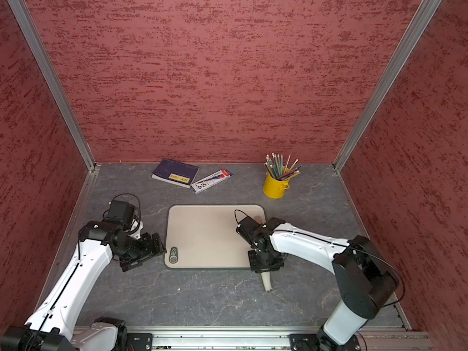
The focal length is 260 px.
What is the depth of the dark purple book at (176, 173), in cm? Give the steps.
Edge pixels: (156, 168), (195, 178)
True span ≈ 18.9 cm
Apparent span = sqrt((195 - 156)^2 + (178 - 168)^2) = 40 px
Distance from the camera = focal length * true span / apparent span = 260 * 18.9 / 40 = 122.8 cm
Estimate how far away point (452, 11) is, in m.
0.706
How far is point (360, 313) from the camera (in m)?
0.487
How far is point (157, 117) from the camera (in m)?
1.073
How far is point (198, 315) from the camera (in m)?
0.817
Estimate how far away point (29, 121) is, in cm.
83.0
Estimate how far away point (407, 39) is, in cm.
82.0
